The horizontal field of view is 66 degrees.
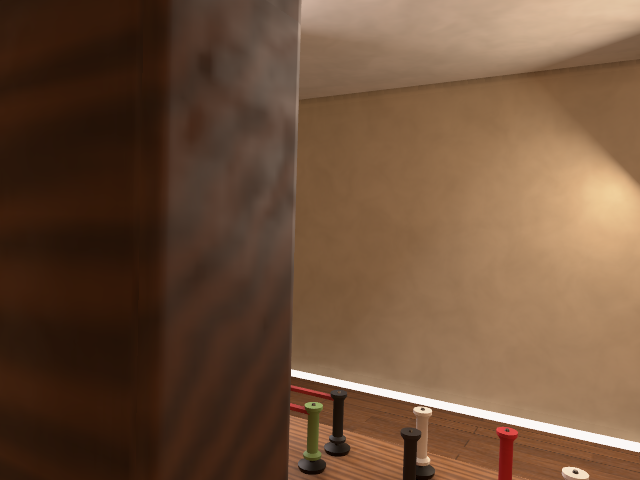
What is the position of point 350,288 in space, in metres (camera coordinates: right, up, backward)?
(0.345, -0.549, -5.621)

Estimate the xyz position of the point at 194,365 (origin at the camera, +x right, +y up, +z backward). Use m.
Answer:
(-0.049, -0.049, -0.194)

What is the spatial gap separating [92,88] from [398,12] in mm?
3611

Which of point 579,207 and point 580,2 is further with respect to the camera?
point 579,207

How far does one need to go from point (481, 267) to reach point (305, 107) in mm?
2740

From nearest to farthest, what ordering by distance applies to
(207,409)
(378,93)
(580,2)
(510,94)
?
(207,409) → (580,2) → (510,94) → (378,93)

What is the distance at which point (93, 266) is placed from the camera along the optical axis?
18.6 centimetres

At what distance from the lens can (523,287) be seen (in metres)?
4.689

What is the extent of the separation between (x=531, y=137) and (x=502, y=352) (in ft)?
6.756

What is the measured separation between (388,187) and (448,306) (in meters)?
1.403

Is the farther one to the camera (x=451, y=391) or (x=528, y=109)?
(x=451, y=391)

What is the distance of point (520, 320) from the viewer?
470.6cm

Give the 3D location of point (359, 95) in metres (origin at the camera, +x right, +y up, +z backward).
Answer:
(0.440, 1.609, -5.530)

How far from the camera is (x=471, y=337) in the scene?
494.1 cm

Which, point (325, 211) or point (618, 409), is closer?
point (618, 409)

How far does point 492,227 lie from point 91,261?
4.962 metres

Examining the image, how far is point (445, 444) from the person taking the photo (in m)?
4.090

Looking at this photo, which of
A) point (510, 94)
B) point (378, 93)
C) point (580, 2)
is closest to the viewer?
point (580, 2)

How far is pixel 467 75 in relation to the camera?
4.774m

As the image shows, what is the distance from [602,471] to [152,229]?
176.94 inches

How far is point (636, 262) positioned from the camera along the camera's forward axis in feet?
13.871

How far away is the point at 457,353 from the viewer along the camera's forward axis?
16.452 feet

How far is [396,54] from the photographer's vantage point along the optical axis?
424.7cm
